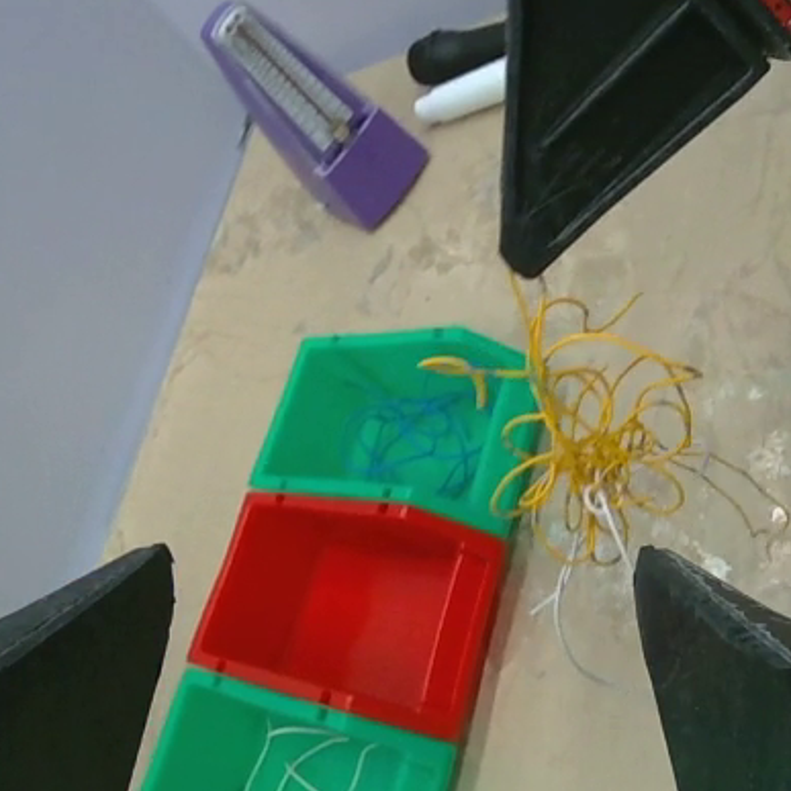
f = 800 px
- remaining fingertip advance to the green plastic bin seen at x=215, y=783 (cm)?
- 9.5 centimetres
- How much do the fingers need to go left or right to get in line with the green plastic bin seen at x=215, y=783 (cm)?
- 13.9 centimetres left
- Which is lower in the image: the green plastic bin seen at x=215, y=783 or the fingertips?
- the green plastic bin seen at x=215, y=783
